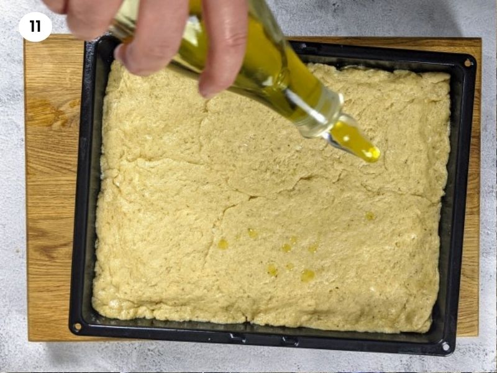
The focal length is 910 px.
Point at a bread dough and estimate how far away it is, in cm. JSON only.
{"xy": [271, 206], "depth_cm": 89.2}
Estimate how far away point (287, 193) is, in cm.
89.2
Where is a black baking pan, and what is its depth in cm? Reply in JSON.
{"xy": [283, 334], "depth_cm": 86.2}
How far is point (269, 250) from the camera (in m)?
0.889
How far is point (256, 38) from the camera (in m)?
0.648
